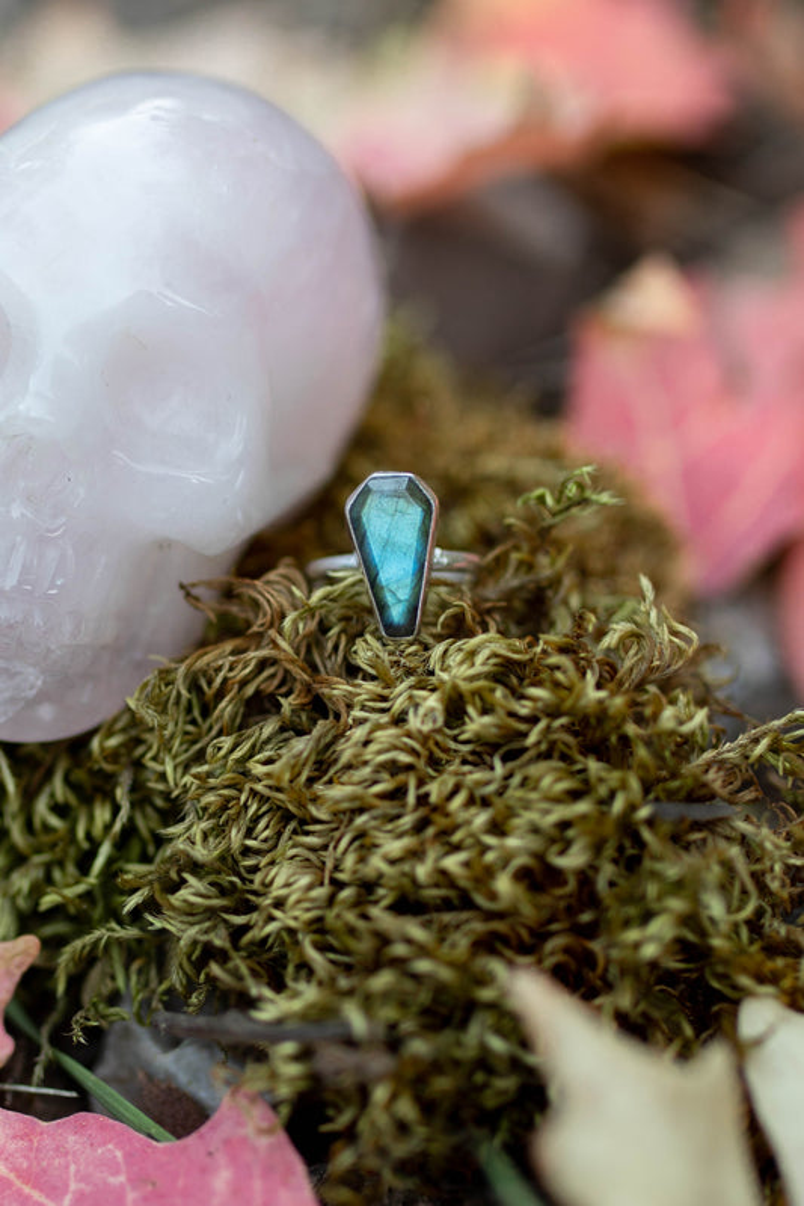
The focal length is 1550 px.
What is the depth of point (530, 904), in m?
0.161
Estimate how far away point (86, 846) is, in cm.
19.1
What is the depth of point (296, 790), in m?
0.176
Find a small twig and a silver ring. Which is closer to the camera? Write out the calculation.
Small twig: pixel (248, 1028), depth ~ 15.6 cm
Silver ring: pixel (395, 550), depth ~ 18.6 cm
Compare the depths: 15.6 < 18.6
Closer: small twig
